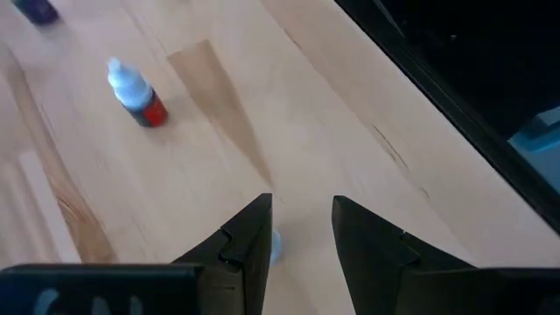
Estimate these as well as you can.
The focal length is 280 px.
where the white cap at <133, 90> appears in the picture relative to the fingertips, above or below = above
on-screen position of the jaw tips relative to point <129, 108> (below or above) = below
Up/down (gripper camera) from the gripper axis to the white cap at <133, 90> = up
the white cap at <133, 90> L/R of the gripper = left
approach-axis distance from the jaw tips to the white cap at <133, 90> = 56 mm
